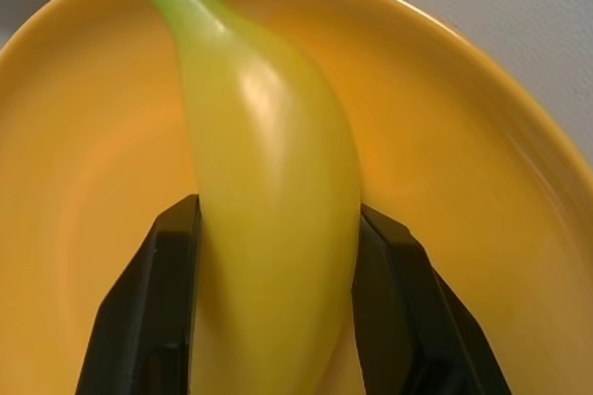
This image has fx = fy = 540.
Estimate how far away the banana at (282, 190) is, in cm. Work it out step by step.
Actual size ~ 3.4 cm
Edge pixels: (200, 199), (360, 183)
Apparent size = sqrt((360 - 200)**2 + (199 - 183)**2) = 161 px
Distance = focal length * actual size / apparent size = 540 * 3.4 / 161 = 11.4 cm
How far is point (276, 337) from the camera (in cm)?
11.2
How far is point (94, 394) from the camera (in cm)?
7.3
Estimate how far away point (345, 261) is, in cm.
11.1
